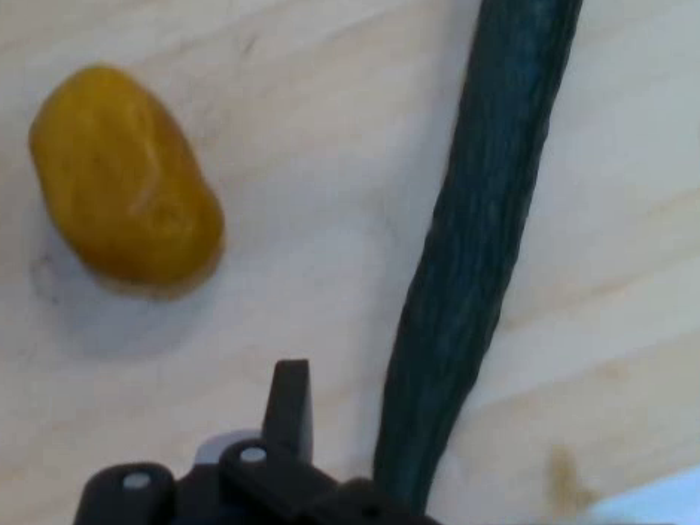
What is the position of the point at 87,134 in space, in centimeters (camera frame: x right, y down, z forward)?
(-10.0, -4.8, 34.0)

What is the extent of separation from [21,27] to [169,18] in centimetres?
6.9

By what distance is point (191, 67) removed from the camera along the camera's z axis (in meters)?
0.398

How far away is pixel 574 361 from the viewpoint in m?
0.356

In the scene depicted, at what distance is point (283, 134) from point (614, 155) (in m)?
0.138

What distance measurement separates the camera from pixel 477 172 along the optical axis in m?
0.340

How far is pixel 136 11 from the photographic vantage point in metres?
0.407

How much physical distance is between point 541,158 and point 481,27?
59 mm

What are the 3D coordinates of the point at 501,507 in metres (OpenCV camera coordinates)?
(0.057, 0.093, 0.349)

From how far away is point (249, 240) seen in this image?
0.381m

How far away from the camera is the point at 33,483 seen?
0.372 metres

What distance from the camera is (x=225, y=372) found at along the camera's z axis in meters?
0.372

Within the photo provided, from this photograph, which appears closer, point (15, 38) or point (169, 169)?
point (169, 169)

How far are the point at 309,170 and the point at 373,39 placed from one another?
0.065m

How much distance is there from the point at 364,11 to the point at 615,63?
0.359 feet

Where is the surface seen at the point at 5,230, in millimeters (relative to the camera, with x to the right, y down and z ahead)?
(-150, -14, 392)

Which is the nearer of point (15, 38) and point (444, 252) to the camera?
point (444, 252)

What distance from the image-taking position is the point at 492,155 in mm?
340

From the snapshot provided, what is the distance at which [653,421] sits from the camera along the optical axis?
1.143ft

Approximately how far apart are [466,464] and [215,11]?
224 mm
